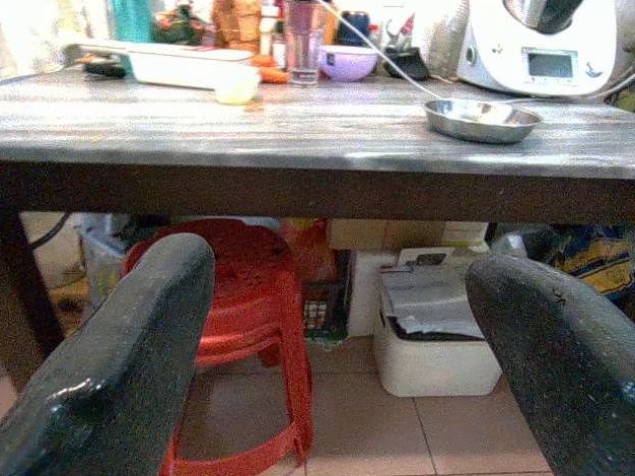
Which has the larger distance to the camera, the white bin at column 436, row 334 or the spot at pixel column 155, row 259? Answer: the white bin at column 436, row 334
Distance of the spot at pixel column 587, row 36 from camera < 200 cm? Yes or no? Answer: yes
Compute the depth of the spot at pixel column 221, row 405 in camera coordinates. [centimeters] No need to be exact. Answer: about 100 cm
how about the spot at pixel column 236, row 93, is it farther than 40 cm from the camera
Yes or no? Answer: yes
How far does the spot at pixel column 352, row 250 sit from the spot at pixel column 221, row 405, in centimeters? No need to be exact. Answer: about 51 cm
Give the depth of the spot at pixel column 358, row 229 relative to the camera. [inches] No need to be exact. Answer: about 41 in
